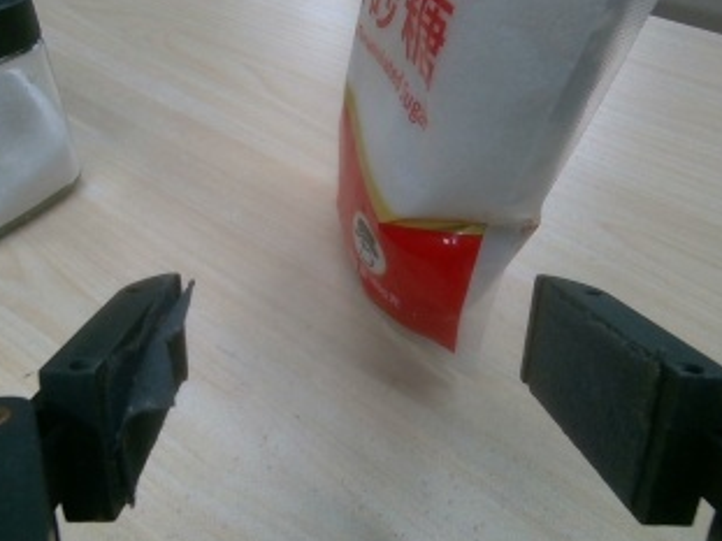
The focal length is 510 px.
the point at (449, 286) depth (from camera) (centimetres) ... 16
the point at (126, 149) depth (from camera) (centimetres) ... 25
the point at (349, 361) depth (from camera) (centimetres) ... 19
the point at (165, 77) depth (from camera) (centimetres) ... 30
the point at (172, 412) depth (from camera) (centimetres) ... 16
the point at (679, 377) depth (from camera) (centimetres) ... 7
